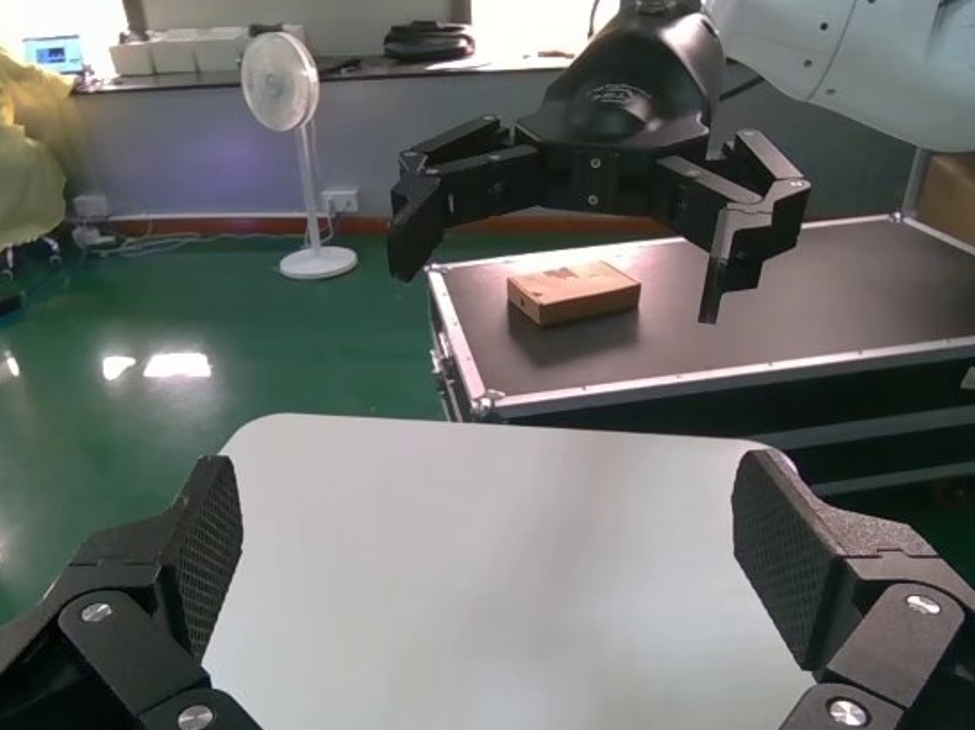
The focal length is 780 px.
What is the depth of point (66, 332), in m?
2.79
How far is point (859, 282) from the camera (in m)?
1.70
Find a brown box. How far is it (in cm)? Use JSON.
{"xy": [588, 290], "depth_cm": 158.6}
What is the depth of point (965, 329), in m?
1.50
